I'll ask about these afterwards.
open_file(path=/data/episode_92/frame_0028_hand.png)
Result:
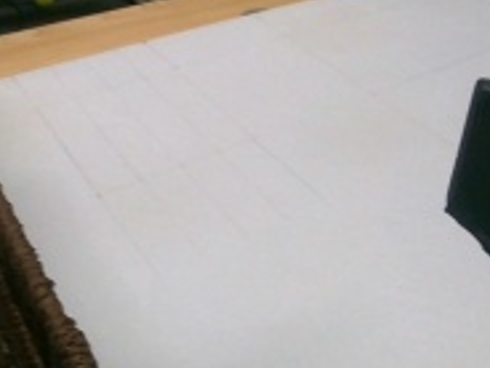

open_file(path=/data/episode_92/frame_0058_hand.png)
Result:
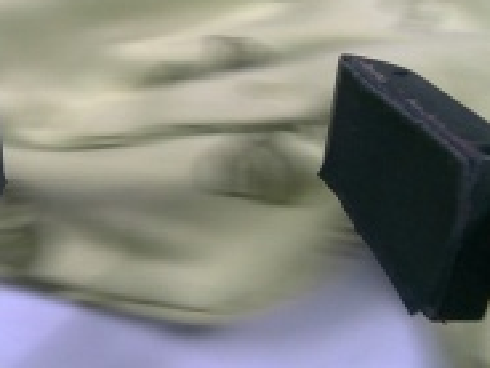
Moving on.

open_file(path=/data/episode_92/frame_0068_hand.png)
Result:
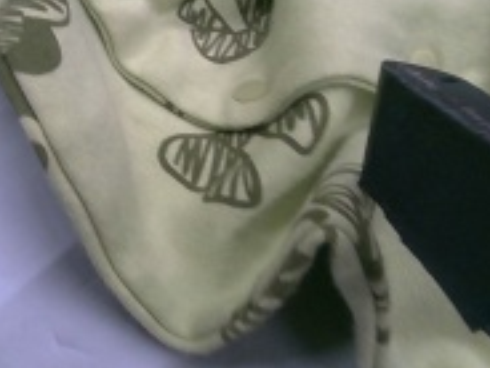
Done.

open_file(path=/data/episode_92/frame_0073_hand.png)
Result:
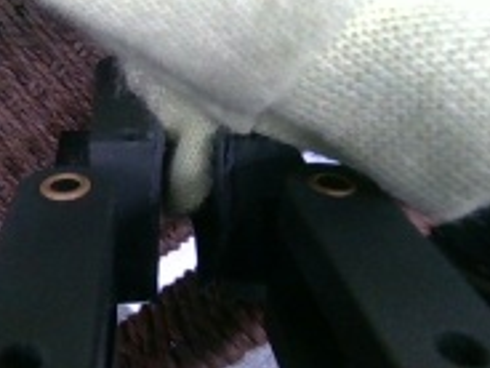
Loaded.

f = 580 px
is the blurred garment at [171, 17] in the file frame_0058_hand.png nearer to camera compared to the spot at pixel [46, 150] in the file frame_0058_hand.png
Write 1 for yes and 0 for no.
0
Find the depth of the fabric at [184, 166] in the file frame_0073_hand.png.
9.4 cm
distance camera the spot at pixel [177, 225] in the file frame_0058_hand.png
13.9 cm
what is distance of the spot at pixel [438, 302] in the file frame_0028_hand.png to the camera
33.2 cm
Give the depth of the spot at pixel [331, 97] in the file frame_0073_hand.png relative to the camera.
7.9 cm
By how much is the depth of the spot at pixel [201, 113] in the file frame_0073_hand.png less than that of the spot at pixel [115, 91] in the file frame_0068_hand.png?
5.6 cm
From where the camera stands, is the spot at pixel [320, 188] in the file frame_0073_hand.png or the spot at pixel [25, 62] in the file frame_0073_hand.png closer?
the spot at pixel [320, 188] in the file frame_0073_hand.png
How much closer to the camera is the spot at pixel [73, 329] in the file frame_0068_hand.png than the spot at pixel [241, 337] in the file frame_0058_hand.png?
2.4 cm
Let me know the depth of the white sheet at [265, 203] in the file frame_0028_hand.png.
36.5 cm
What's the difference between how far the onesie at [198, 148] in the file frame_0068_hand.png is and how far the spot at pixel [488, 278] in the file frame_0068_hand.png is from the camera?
5.7 cm
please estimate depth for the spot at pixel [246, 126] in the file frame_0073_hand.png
8.8 cm
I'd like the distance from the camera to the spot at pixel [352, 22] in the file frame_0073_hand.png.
7.4 cm
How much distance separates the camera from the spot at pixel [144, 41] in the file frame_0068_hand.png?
15.9 cm
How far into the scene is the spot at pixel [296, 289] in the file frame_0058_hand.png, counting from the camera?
14.8 cm
